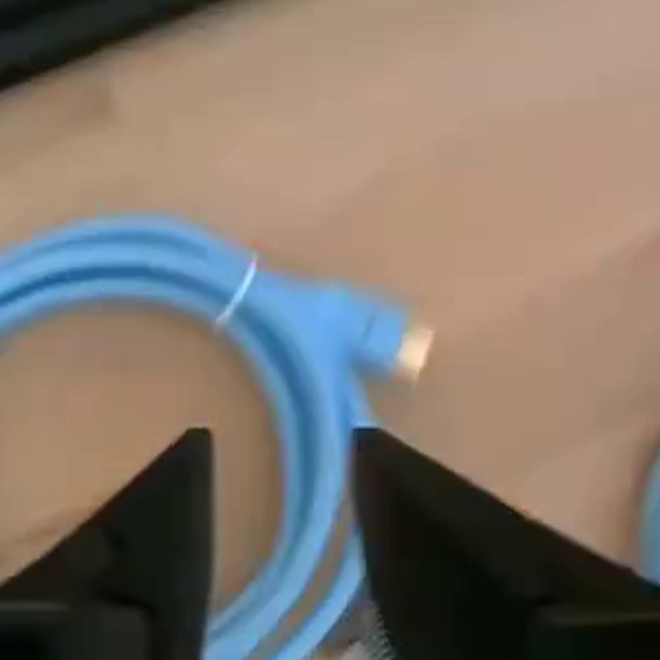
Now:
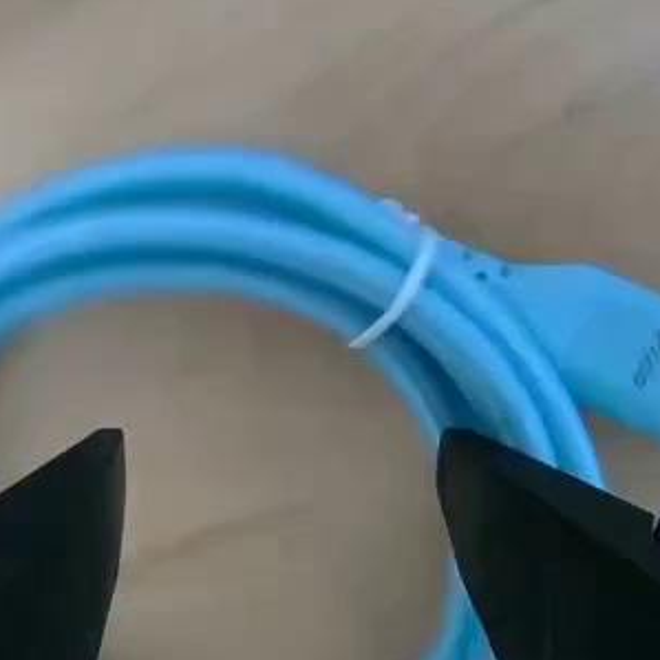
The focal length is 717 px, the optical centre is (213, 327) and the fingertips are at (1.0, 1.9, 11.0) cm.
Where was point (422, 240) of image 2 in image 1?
[251, 252]
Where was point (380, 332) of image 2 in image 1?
[231, 313]
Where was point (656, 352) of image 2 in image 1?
[371, 321]
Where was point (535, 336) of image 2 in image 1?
[310, 306]
